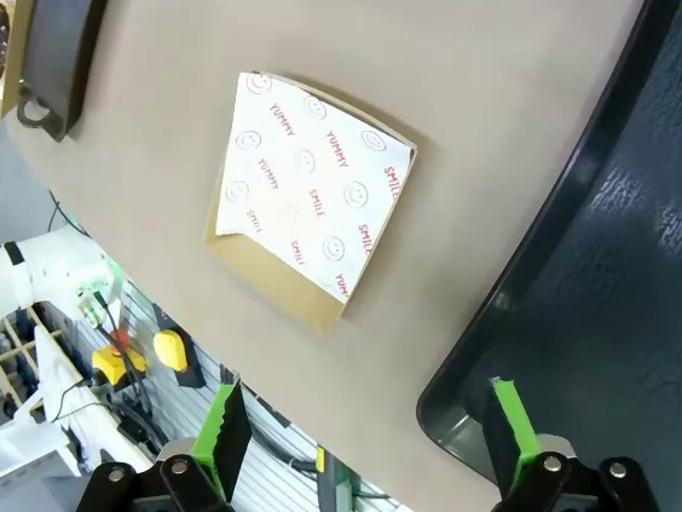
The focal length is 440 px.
Which is closer to where the photo was taken from, the point at (649, 95) or the empty paper-lined box @ (308, 196)? -> the point at (649, 95)
distance from camera to the point at (302, 278)? -> 0.335 meters
When you look at this photo, can you tell me which of the two, the point at (287, 458) or the point at (438, 314), is positioned farther away from the camera that took it? -> the point at (287, 458)
Of the two, the point at (192, 35) and the point at (584, 433), which is closest to the camera? -> the point at (584, 433)
How far does the point at (385, 248) sit from the empty paper-lined box @ (308, 196)? -> 0.068 meters
